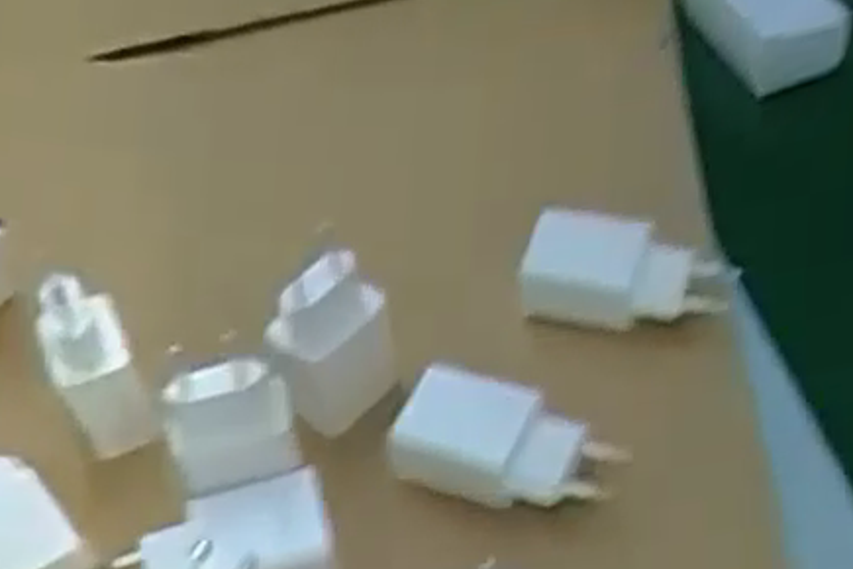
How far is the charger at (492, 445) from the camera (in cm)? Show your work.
Endpoints: (389, 428), (604, 492)
Physical size ~ 7.9 cm
Size in pixels = sqrt((604 - 389)**2 + (492 - 428)**2) = 224 px
Focal length ~ 1380 px
Distance from the camera = focal length * physical size / size in pixels = 1380 * 7.9 / 224 = 48.7 cm
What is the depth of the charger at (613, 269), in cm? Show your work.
Endpoints: (521, 258), (728, 295)
Physical size ~ 8.2 cm
Size in pixels = sqrt((728 - 521)**2 + (295 - 258)**2) = 210 px
Distance from the camera = focal length * physical size / size in pixels = 1380 * 8.2 / 210 = 53.9 cm
